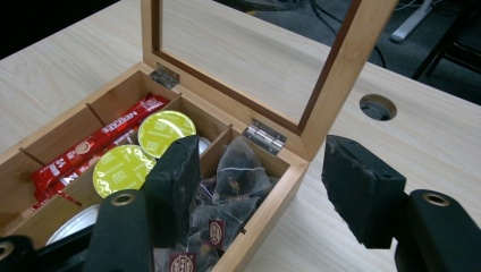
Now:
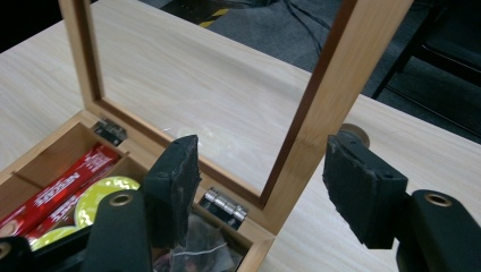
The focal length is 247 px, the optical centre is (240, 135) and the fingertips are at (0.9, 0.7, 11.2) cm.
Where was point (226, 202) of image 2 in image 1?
[265, 134]
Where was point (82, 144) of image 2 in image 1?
[137, 92]
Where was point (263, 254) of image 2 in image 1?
[299, 174]
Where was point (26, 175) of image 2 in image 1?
[95, 109]
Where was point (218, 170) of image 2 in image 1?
[260, 104]
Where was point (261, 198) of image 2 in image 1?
[299, 125]
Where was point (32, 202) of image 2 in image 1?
[100, 130]
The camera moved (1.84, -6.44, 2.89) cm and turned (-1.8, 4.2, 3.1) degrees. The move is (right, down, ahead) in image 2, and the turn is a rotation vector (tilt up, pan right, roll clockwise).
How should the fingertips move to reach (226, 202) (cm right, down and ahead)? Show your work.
In image 1: (265, 134)
Lens distortion: small
With the camera's turn undone = (265, 134) rotated by (1.8, -4.2, -3.1) degrees = (247, 125)
Disparity in y = 125 - 202 = -77 px
Pixels from centre = 125 - 135 = -10 px
Depth = (focal length × move down - pixels from centre × move ahead) / disparity = (247 × (-6.44) - (-10) × 2.89) / (-77) = (-1590.68 - (-28.9)) / (-77) = -1561.78 / (-77) = 20.3 cm
Right of the camera = (x - centre x) × depth / focal length = (226 - 240) × 20.3 / 247 = -1.2 cm
Down from the camera = (y - centre y) × depth / focal length = (202 - 135) × 20.3 / 247 = 5.5 cm
From the fingertips = (right, down, depth) - fingertips = (-1.2, 5.5, 20.3) - (0.9, 0.7, 11.2) = (-2.1, 4.8, 9.1) cm
Between the fingers? no
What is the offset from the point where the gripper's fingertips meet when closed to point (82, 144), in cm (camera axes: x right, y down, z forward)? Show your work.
In image 1: (137, 92)
Lens distortion: small
With the camera's turn undone = (137, 92) rotated by (1.8, -4.2, -3.1) degrees = (112, 89)
Disparity in y = 89 - 144 = -55 px
Pixels from centre = 89 - 135 = -46 px
Depth = (focal length × move down - pixels from centre × move ahead) / disparity = (247 × (-6.44) - (-46) × 2.89) / (-55) = (-1590.68 - (-132.94)) / (-55) = -1457.74 / (-55) = 26.5 cm
Right of the camera ≈ -17.1 cm
Down from the camera ≈ 0.9 cm
From the fingertips = (right, down, depth) - fingertips = (-17.1, 0.9, 26.5) - (0.9, 0.7, 11.2) = (-18.0, 0.2, 15.3) cm
Between the fingers? no
